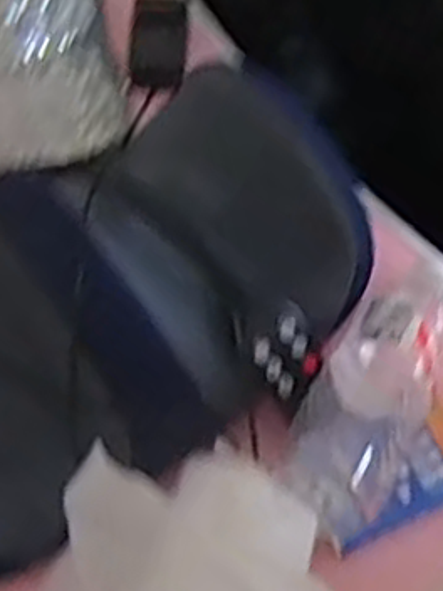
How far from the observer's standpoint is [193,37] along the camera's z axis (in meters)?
0.820

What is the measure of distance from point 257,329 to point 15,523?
19.1 cm

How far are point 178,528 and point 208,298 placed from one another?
14.1 centimetres

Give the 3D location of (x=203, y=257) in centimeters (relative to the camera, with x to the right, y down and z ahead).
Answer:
(-1.1, -2.3, 64.1)

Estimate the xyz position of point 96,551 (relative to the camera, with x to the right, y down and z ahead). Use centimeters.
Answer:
(-7.5, 15.2, 60.0)

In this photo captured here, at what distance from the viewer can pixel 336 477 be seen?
2.088 feet

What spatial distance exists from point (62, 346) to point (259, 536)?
159 millimetres

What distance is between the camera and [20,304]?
581 mm

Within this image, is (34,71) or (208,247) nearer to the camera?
(208,247)

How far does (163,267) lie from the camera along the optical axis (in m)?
0.622

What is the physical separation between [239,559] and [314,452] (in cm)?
9.0

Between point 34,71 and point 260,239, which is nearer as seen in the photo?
point 260,239

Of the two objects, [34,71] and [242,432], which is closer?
[242,432]

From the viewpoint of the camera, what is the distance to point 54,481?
23.75 inches

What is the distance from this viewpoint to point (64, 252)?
58.0 centimetres

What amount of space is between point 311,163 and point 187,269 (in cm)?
9.8

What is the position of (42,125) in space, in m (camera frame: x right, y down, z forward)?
(-0.125, -0.118, 0.739)

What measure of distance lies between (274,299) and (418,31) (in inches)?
9.16

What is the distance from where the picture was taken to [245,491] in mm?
605

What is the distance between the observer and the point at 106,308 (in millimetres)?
575

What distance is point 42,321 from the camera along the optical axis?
573mm
